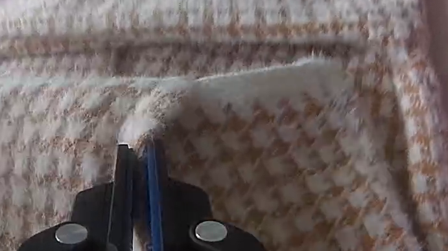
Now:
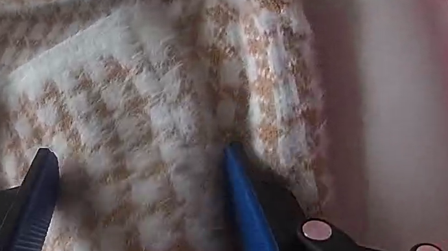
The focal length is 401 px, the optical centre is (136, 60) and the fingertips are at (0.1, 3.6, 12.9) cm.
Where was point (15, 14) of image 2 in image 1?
[194, 45]
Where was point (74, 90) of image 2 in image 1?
[282, 118]
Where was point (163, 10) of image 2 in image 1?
[344, 63]
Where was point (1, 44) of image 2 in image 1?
[183, 69]
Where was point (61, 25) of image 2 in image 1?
[241, 62]
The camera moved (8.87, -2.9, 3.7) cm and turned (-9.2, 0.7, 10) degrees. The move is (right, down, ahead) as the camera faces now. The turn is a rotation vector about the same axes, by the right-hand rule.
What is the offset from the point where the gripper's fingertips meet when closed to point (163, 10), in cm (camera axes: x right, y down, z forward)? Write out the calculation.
Same point in image 1: (344, 63)
Lens distortion: too large to triangulate
Depth by eye ≈ 14.0 cm
Right of the camera = (x - centre x) · depth / focal length = (163 - 136) · 14.0 / 401 = 0.9 cm
Down from the camera = (y - centre y) · depth / focal length = (10 - 60) · 14.0 / 401 = -1.7 cm
From the fingertips = (right, down, depth) - fingertips = (0.9, -1.7, 14.0) - (0.1, 3.6, 12.9) = (0.8, -5.3, 1.1) cm
If I closed now, would that point be between the fingertips? no
